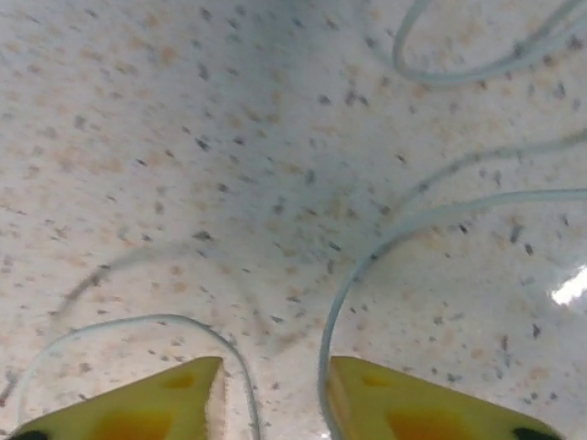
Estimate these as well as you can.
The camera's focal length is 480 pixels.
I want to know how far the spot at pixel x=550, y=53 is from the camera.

95 millimetres

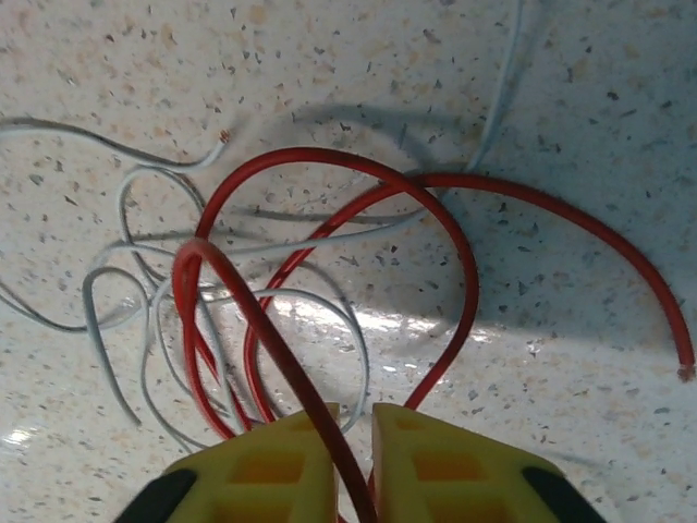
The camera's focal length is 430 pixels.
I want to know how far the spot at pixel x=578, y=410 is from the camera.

115 millimetres

